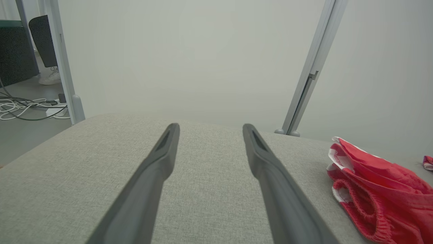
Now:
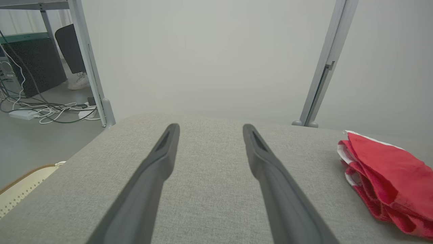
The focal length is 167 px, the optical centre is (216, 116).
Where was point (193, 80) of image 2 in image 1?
[174, 81]
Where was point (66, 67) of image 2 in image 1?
[39, 61]
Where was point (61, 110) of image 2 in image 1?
[26, 106]
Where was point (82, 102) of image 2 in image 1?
[52, 99]
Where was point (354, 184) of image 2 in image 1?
[342, 200]
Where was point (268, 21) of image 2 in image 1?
[255, 26]
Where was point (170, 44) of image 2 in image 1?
[151, 41]
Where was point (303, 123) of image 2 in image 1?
[285, 132]
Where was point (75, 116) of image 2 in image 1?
[42, 113]
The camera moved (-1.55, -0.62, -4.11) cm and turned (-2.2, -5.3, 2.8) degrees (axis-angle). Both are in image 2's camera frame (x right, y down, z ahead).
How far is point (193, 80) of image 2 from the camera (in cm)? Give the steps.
Same point in image 1: (174, 81)
Lens distortion: small
With the camera's turn undone = (174, 81) rotated by (2.2, 5.3, -2.8) degrees = (188, 77)
Parallax in x = 188 - 193 = -5 px, too small to triangulate
Depth ≈ 75.2 cm
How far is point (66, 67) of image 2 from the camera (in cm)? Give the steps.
Same point in image 1: (39, 61)
Lens distortion: too large to triangulate
Depth ≈ 182.9 cm
